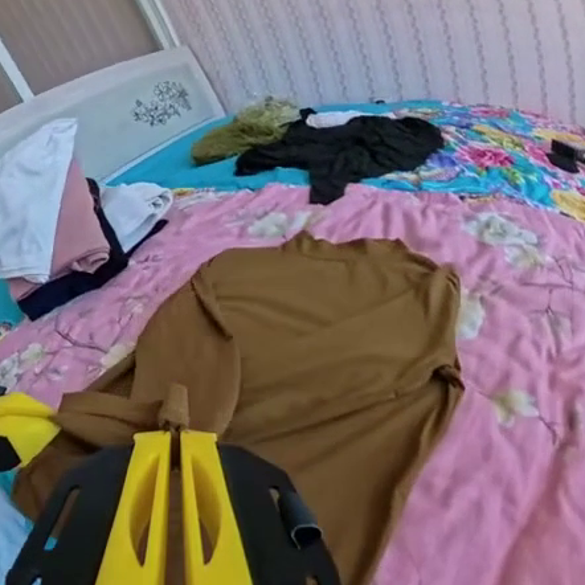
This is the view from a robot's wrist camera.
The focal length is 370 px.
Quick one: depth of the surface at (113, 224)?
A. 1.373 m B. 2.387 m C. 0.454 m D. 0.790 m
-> D
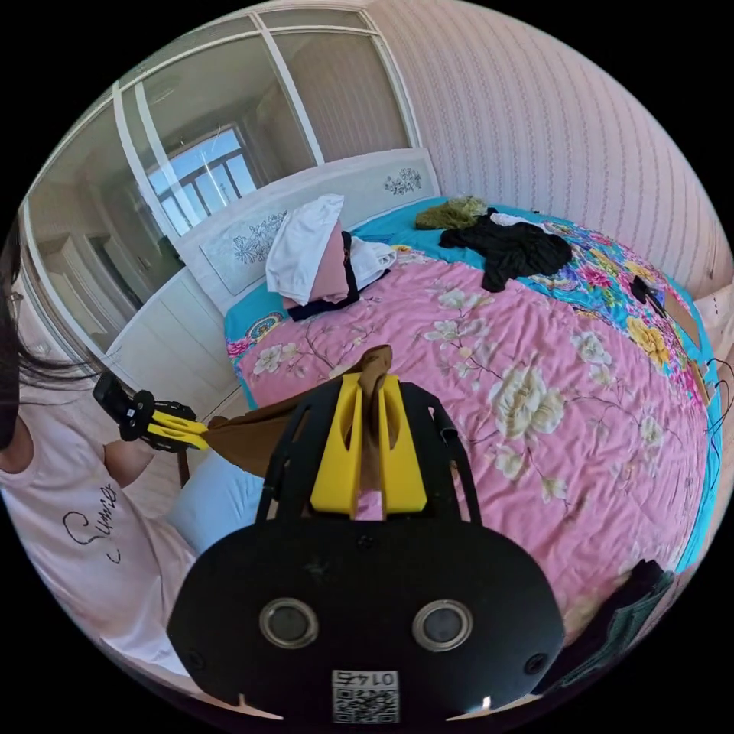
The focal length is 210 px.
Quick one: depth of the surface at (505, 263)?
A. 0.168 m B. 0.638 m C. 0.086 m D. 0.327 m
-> B
